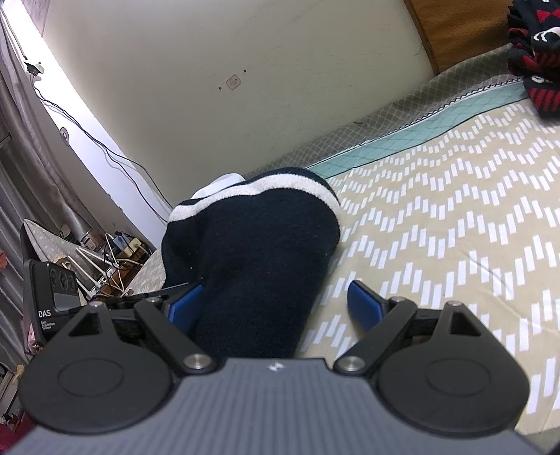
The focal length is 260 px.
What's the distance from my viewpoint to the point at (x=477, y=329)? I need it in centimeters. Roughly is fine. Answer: 6 centimeters.
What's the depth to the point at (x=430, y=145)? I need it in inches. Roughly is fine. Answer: 9 inches.
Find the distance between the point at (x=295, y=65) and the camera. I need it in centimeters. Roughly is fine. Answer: 38 centimeters.
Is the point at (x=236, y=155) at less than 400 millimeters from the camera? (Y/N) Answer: N.
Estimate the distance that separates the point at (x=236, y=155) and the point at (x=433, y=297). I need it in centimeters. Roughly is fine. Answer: 53 centimeters.
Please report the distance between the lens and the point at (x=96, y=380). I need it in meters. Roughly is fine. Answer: 0.04 meters.
